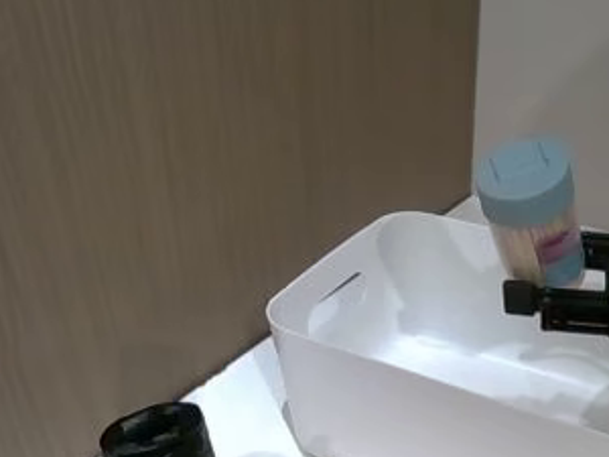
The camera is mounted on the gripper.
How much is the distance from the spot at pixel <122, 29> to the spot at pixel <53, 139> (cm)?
Approximately 8 centimetres.
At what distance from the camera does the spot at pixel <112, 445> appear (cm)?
Approximately 35 centimetres.
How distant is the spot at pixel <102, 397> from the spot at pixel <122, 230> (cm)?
Approximately 12 centimetres.
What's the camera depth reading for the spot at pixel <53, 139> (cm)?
Approximately 50 centimetres.
